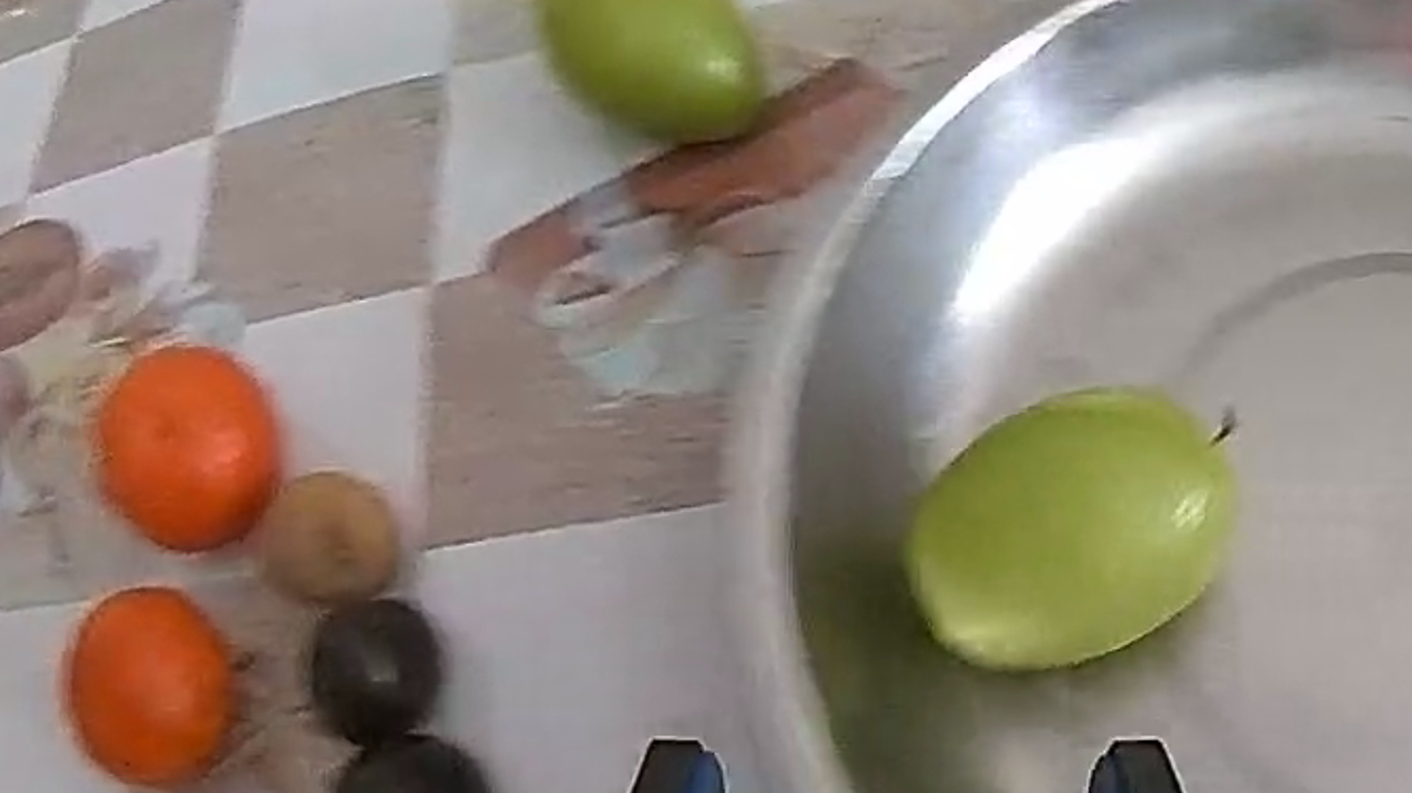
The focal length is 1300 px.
### Is it false or true that the tiny orange fruit at (142, 658) lies on the side of the green mango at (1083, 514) opposite the right? Format: JSON
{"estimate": "true"}

### In a mirror-image copy of the picture, is the tiny orange fruit at (142, 658) farther right than the green mango? Format: JSON
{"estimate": "yes"}

### Discarding the one that sits higher in the picture, which of the green mango or the tiny orange fruit at (142, 658) is kept? Format: JSON
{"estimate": "the tiny orange fruit"}

### Suppose the image is mirrored top-to-bottom; is the green mango then positioned lower in it than the tiny orange fruit at (142, 658)? Format: JSON
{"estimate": "yes"}

